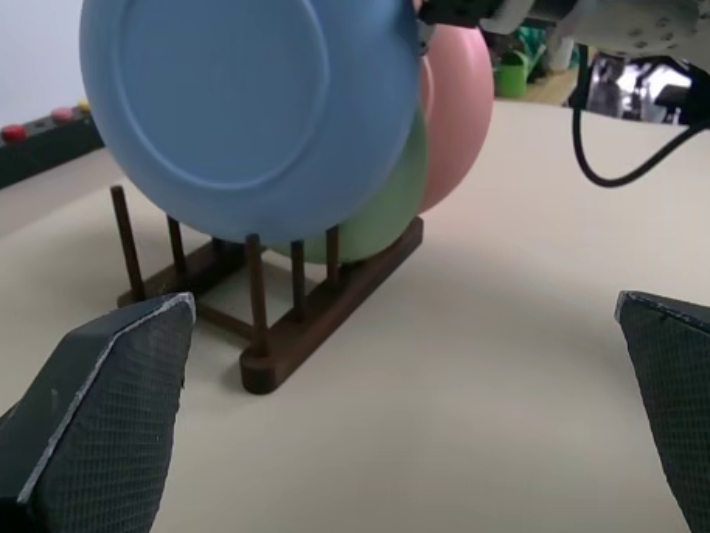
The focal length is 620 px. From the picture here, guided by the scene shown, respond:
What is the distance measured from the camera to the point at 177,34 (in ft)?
0.906

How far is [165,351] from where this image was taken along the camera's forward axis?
89 mm

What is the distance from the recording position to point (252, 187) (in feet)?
0.973

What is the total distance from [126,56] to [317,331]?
0.610ft

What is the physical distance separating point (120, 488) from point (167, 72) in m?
0.250

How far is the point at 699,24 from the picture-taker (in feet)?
0.889

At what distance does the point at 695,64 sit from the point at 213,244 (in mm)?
319

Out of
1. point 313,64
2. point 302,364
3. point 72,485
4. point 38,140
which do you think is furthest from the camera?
point 38,140

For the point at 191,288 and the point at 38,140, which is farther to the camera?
the point at 38,140

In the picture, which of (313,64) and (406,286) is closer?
(313,64)

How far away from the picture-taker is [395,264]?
459mm

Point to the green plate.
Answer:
(379, 204)

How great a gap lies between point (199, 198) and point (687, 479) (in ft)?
0.868

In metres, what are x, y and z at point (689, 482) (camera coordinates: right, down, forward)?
(0.044, 0.029, 0.081)

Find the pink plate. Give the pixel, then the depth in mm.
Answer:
(462,103), 390 mm

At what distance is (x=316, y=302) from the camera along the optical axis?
0.393 meters

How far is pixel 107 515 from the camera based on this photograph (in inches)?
2.69

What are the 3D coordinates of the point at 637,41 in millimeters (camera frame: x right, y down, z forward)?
(132, -106, 285)

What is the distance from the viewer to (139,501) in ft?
0.251
